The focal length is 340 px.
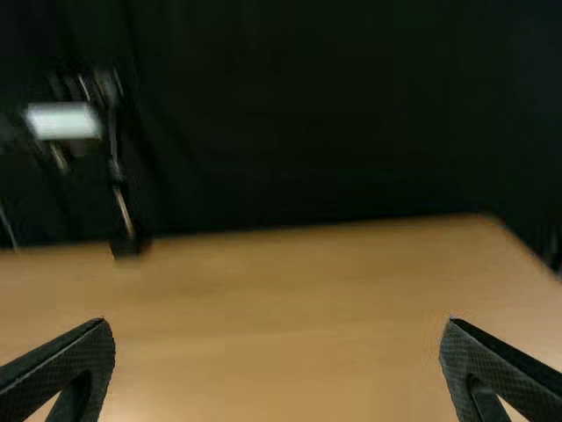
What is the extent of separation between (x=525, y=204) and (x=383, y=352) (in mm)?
532

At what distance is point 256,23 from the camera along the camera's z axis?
55.3cm

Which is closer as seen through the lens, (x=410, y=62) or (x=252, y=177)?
(x=410, y=62)

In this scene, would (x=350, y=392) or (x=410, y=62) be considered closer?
(x=350, y=392)

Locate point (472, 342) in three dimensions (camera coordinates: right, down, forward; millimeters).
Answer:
(46, 30, 78)

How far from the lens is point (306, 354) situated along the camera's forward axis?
43.7 cm

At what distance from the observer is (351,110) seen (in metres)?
0.627

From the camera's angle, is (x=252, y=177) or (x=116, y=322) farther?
(x=252, y=177)

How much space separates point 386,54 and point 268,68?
8.01 inches

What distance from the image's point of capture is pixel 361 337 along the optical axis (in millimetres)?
455

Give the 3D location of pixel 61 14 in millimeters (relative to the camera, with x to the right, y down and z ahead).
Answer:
(-350, -323, 550)

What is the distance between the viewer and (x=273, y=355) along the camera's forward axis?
17.29 inches

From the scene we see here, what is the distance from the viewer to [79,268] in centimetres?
59.1

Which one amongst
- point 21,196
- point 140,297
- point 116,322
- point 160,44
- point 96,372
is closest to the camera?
point 96,372

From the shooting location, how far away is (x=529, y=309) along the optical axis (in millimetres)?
482

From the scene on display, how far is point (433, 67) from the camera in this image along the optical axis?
0.587 metres

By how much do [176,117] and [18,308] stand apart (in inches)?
15.93

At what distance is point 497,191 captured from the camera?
0.711m

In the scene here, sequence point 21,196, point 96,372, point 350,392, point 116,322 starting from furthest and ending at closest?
point 21,196 → point 116,322 → point 350,392 → point 96,372

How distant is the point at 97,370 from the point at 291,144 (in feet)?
1.983

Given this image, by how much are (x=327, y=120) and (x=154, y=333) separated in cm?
46.3

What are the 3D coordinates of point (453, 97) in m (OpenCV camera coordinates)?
(0.323, -0.209, 0.613)

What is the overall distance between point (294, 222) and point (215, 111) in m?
0.288
